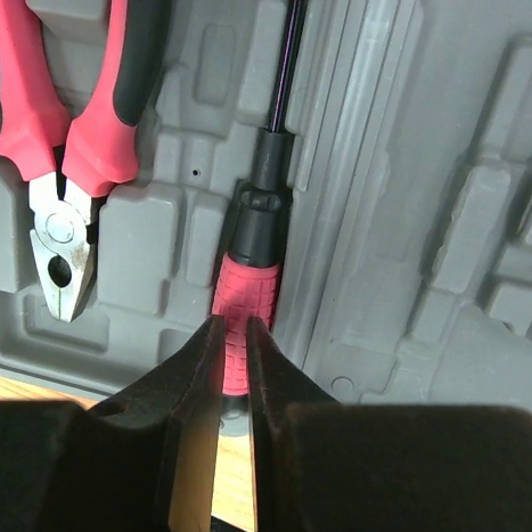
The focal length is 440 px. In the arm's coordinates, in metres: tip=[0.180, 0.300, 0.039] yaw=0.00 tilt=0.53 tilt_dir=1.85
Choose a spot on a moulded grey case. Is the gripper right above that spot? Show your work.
Moulded grey case: pixel (453, 261)
Where the gripper would land: (236, 325)
Error right in the image ≈ 0.069 m
Error up in the image ≈ 0.024 m
Image right, in the arm's axes = (cos(yaw), sin(yaw)) = (cos(0.00), sin(0.00)) = (1.000, 0.000)
Image up, in the arm's axes = (-sin(yaw), cos(yaw)) = (0.000, 1.000)
Move = error right * image right + error up * image up = 0.069 * (1.000, 0.000) + 0.024 * (0.000, 1.000) = (0.069, 0.024) m
Goal = tip + move = (0.180, 0.300) + (0.069, 0.024) = (0.249, 0.324) m
Distance to move = sqrt(0.069^2 + 0.024^2) = 0.073 m
Lined up (within 0.02 m)? 0.073 >= 0.02, so no
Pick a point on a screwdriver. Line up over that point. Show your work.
Screwdriver: pixel (248, 279)
Where the gripper would land: (236, 325)
Error right in the image ≈ 0.004 m
Error up in the image ≈ 0.017 m
Image right, in the arm's axes = (cos(yaw), sin(yaw)) = (cos(0.00), sin(0.00)) = (1.000, 0.000)
Image up, in the arm's axes = (-sin(yaw), cos(yaw)) = (0.000, 1.000)
Move = error right * image right + error up * image up = 0.004 * (1.000, 0.000) + 0.017 * (0.000, 1.000) = (0.004, 0.017) m
Goal = tip + move = (0.180, 0.300) + (0.004, 0.017) = (0.184, 0.317) m
Distance to move = sqrt(0.004^2 + 0.017^2) = 0.017 m
Already lined up (within 0.02 m)? 0.017 < 0.02, so yes
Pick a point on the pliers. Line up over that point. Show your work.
Pliers: pixel (99, 156)
Where the gripper would land: (236, 325)
Error right in the image ≈ -0.043 m
Error up in the image ≈ 0.055 m
Image right, in the arm's axes = (cos(yaw), sin(yaw)) = (cos(0.00), sin(0.00)) = (1.000, 0.000)
Image up, in the arm's axes = (-sin(yaw), cos(yaw)) = (0.000, 1.000)
Move = error right * image right + error up * image up = -0.043 * (1.000, 0.000) + 0.055 * (0.000, 1.000) = (-0.043, 0.055) m
Goal = tip + move = (0.180, 0.300) + (-0.043, 0.055) = (0.137, 0.355) m
Distance to move = sqrt((-0.043)^2 + 0.055^2) = 0.070 m
Already lined up (within 0.02 m)? 0.070 >= 0.02, so no
